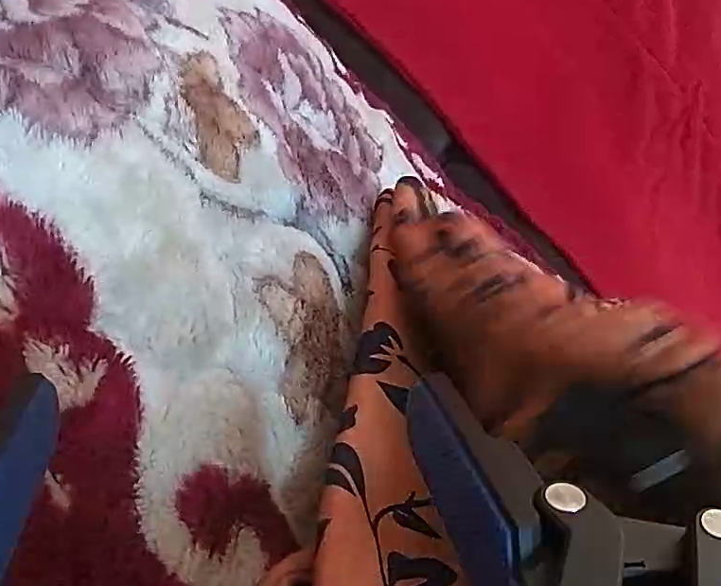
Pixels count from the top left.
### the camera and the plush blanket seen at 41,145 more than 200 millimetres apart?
no

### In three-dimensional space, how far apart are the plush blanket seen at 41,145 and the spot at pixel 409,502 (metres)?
0.152 metres

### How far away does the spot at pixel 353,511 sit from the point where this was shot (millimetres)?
158 millimetres

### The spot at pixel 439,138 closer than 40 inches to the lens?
yes

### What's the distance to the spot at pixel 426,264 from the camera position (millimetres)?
234 millimetres

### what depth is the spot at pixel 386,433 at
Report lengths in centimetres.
19.0 centimetres

